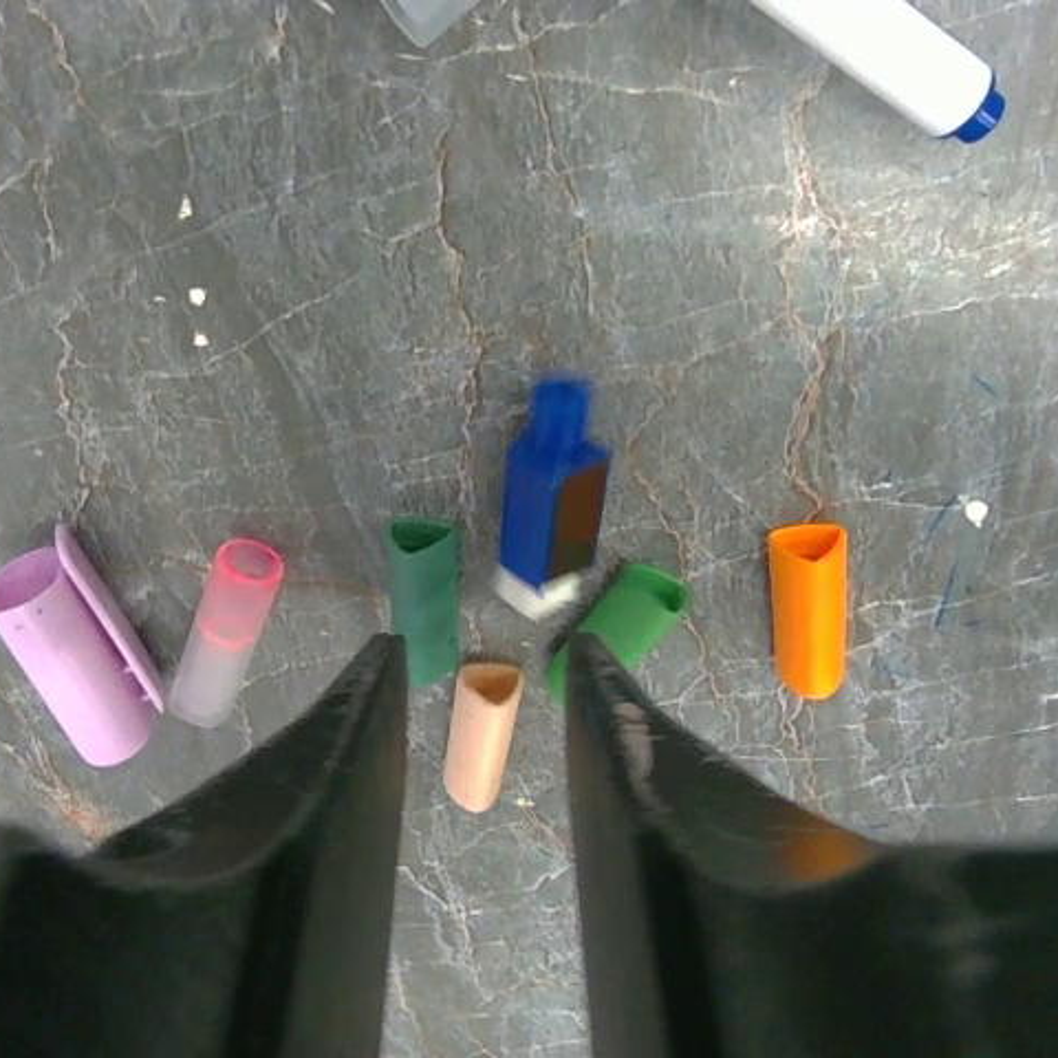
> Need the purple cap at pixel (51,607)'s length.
close to 4.2 cm
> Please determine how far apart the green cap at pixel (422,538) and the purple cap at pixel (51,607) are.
Around 6.6 cm, point to point.
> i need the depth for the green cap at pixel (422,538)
16.8 cm.
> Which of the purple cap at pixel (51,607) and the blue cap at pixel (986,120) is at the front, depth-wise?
The blue cap.
